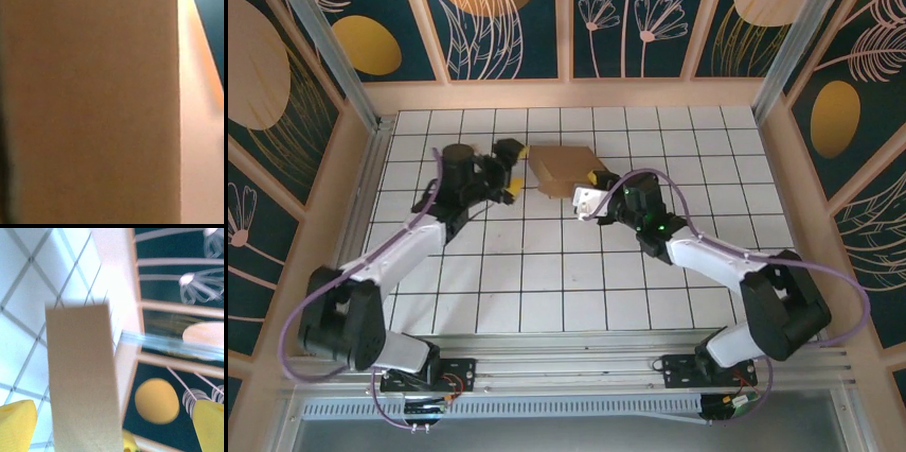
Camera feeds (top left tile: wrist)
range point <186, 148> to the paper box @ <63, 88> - 47.4 cm
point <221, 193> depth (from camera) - 50.2 cm
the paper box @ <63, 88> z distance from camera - 5.3 cm
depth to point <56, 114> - 5.4 cm
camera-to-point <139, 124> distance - 6.2 cm
